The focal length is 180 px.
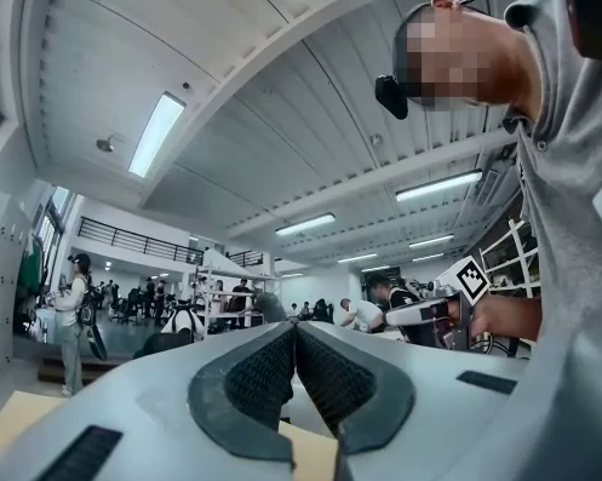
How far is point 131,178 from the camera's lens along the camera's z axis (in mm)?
2032

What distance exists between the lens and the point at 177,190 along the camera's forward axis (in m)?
2.474

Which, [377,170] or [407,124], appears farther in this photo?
[377,170]

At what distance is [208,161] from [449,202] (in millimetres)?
4317

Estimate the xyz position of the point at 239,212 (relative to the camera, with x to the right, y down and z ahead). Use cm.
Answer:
(-116.1, -52.3, 330.8)

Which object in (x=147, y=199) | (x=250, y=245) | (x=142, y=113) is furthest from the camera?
(x=250, y=245)

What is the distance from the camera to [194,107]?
1.293 metres

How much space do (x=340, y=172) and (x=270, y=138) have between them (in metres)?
1.066

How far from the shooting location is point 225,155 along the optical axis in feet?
6.404

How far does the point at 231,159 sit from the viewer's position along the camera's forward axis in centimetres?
201.9

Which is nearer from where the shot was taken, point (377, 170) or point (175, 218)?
point (377, 170)

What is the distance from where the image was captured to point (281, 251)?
4.512 meters

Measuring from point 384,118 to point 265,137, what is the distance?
125.5cm

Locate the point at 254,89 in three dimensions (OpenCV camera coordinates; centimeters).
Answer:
(-38.0, -128.7, 124.9)

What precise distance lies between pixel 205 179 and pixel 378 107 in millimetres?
2314

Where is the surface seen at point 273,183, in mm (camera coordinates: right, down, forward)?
(-400, -826, 2555)

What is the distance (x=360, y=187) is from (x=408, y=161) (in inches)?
28.83

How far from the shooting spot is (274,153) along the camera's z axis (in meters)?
1.997

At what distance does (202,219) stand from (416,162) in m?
3.840

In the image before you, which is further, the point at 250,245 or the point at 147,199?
the point at 250,245

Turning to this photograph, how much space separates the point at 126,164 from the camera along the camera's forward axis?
1.742 meters

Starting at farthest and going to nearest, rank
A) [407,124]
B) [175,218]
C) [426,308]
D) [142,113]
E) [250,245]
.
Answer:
1. [250,245]
2. [175,218]
3. [407,124]
4. [142,113]
5. [426,308]

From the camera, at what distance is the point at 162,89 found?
3.429 ft
